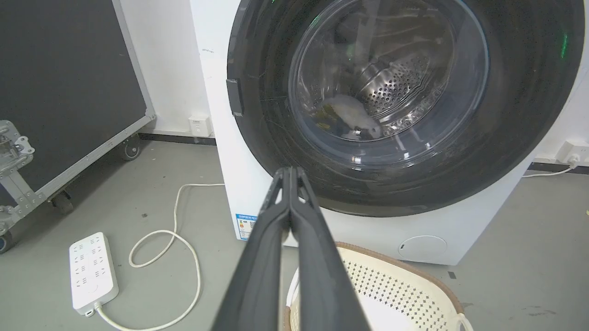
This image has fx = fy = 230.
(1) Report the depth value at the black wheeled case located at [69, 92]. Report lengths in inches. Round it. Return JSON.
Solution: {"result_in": 28}
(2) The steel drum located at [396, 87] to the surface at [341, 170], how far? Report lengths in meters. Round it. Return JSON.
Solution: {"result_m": 0.18}
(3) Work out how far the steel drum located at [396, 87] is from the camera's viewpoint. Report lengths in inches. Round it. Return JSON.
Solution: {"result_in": 15}
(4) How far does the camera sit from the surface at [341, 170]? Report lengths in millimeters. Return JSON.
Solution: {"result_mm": 441}
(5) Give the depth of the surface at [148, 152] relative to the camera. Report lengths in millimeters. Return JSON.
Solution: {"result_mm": 1138}
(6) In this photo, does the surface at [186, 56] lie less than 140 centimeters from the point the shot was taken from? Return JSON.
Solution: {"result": true}
